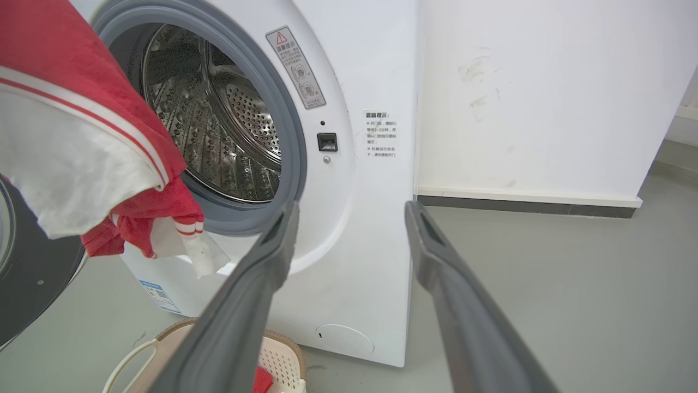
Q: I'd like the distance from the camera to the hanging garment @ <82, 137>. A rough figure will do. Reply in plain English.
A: Its depth is about 0.20 meters.
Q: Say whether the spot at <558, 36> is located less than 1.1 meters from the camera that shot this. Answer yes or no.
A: Yes
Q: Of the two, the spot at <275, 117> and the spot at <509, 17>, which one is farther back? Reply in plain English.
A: Probably the spot at <509, 17>.
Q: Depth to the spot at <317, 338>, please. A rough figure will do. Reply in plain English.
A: Looks like 0.53 meters.
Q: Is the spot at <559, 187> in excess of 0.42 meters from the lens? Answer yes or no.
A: Yes
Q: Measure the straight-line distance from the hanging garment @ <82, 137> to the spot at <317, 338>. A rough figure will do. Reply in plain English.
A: Roughly 0.50 meters in a straight line.
